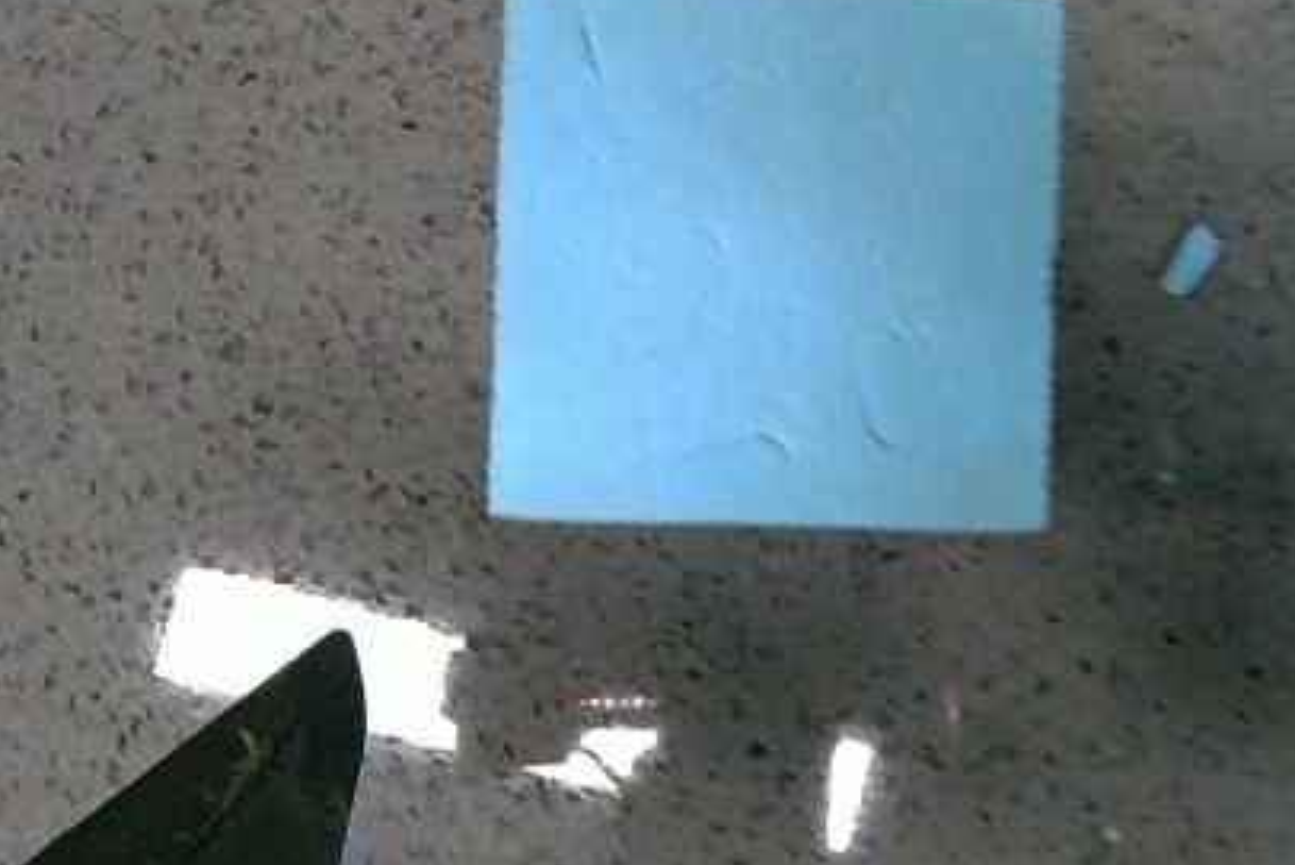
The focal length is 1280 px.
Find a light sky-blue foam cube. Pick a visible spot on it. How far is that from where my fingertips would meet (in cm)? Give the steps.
Where the fingertips would meet: pixel (860, 668), depth ~ 10.0 cm
Light sky-blue foam cube: pixel (776, 193), depth ~ 13.3 cm
Ahead = object depth - fingertip depth = 13.3 - 10.0 = 3.3 cm
Right of the fingertips ~ -0.6 cm
Down from the fingertips ~ -4.2 cm
Distance = sqrt(ahead**2 + right**2 + down**2) = sqrt(3.3**2 + (-0.6)**2 + (-4.2)**2) = 5.4 cm
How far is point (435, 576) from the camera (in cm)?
18.6
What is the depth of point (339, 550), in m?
0.186
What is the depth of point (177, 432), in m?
0.187
